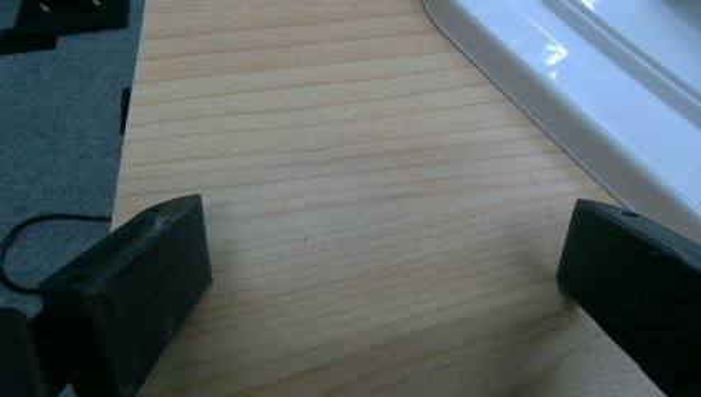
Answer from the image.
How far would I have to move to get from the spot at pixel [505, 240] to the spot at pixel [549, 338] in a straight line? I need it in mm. ~27 mm
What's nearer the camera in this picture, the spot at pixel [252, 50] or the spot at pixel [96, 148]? The spot at pixel [252, 50] is nearer.
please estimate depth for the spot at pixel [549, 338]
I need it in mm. Depth: 90 mm.
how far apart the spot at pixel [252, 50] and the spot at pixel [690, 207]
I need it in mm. 142 mm or so.
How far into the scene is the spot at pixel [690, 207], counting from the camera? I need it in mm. The depth is 94 mm.
